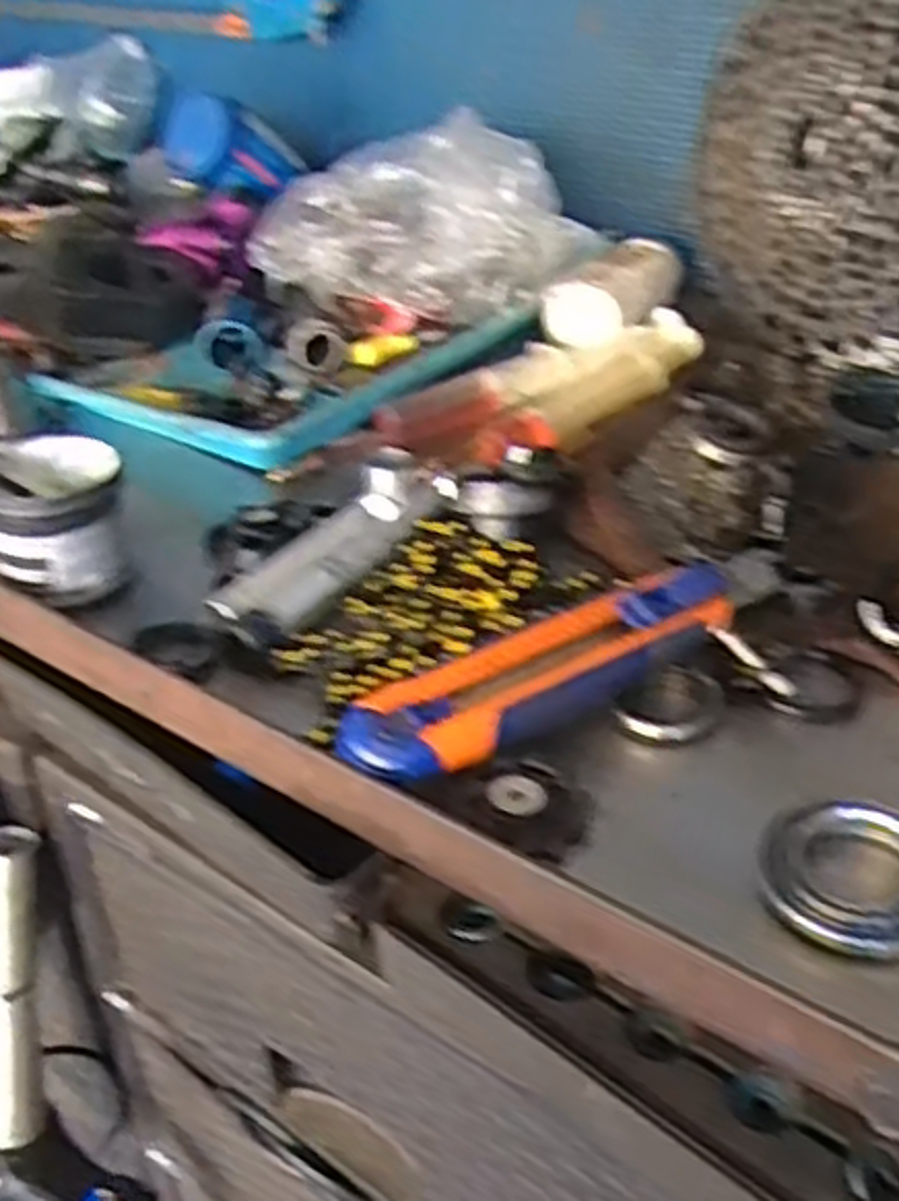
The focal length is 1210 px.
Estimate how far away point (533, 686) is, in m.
0.38
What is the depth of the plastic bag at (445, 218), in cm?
64.4
